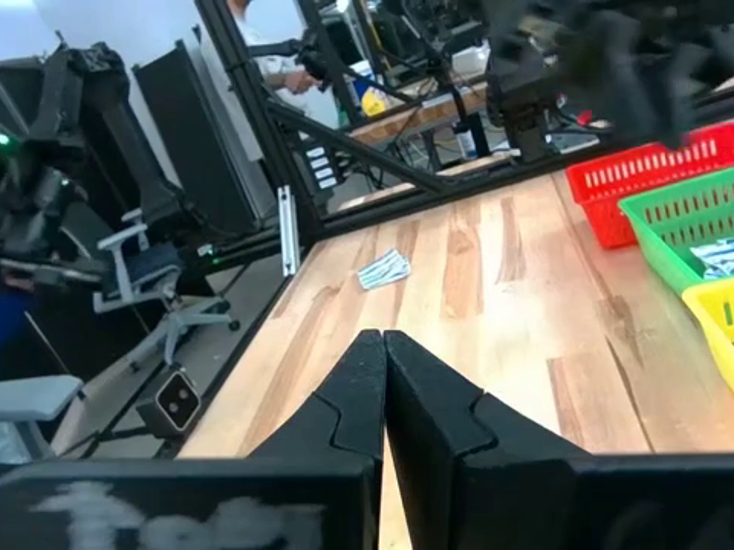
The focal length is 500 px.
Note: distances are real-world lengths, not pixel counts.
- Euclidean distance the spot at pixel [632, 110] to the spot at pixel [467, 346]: 211 millimeters.
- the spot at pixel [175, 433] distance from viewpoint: 443 millimeters.
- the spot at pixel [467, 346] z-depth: 423 millimeters.
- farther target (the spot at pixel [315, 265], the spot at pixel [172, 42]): The spot at pixel [172, 42].
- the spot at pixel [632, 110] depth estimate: 315 millimeters.
